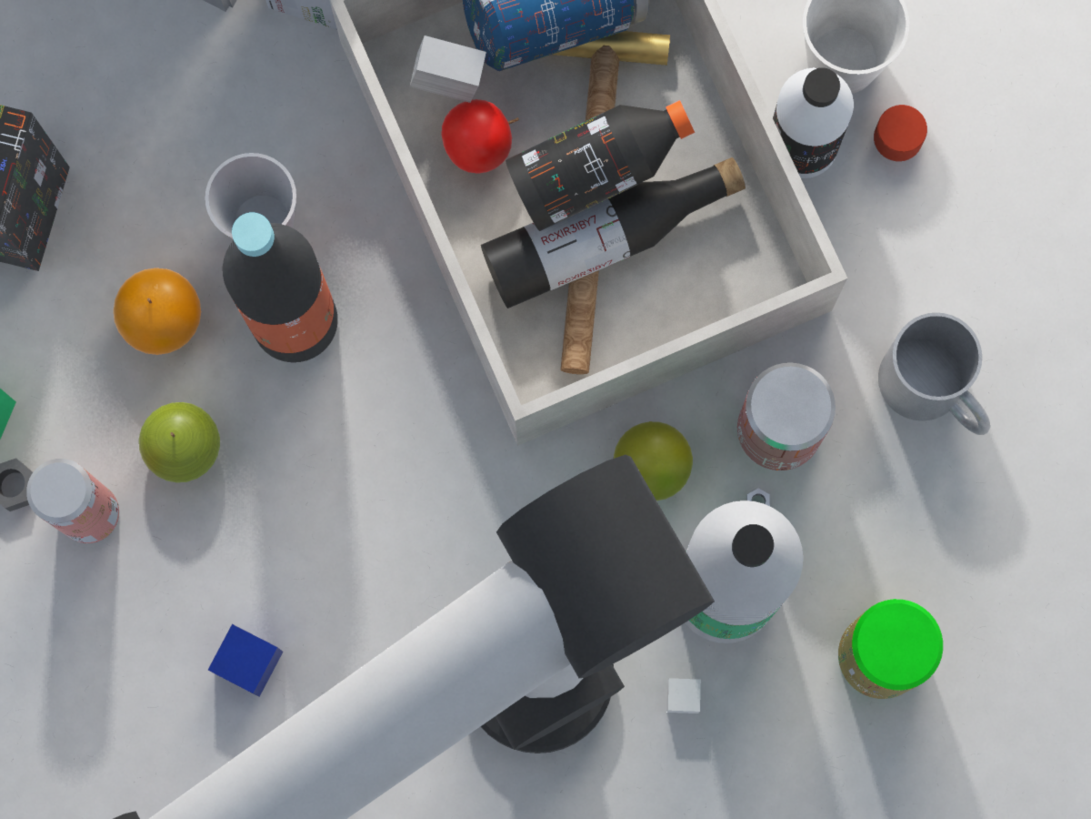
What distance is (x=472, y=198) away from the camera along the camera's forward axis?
84.56 inches

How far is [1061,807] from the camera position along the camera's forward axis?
2049mm

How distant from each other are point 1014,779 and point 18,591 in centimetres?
86.4

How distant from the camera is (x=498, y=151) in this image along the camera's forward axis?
2.105 m

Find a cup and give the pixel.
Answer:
[250, 191]

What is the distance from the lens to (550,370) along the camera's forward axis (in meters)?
2.119

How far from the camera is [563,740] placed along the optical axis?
2.027m

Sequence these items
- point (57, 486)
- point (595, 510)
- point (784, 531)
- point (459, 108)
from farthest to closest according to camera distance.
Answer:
point (459, 108) → point (57, 486) → point (784, 531) → point (595, 510)

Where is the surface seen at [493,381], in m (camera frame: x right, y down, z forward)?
(-0.044, -0.024, 2.065)

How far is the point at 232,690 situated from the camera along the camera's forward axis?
81.57 inches

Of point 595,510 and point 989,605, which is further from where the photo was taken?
point 989,605

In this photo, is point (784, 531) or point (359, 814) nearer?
point (784, 531)

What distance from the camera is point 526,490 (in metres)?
2.102

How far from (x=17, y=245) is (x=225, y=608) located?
0.355m

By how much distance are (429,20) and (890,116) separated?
0.420 meters

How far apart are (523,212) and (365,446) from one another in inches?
9.83

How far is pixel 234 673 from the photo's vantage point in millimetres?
2031

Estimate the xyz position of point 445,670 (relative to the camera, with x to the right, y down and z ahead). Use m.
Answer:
(-0.063, 0.164, 1.530)
